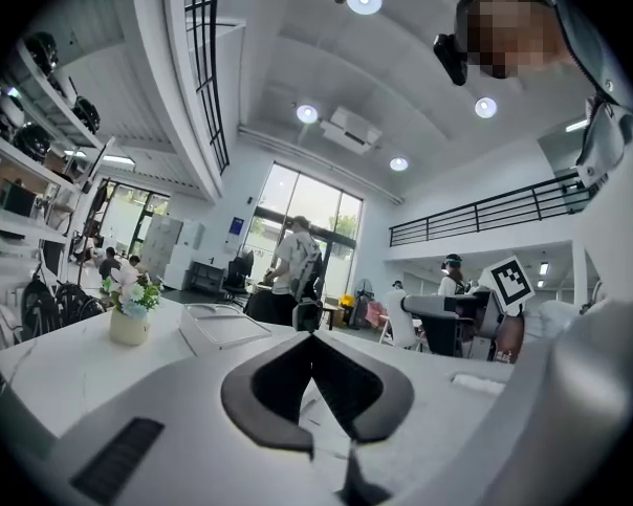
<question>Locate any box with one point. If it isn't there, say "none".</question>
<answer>x=224, y=326</answer>
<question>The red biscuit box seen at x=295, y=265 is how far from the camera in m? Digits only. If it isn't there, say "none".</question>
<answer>none</answer>
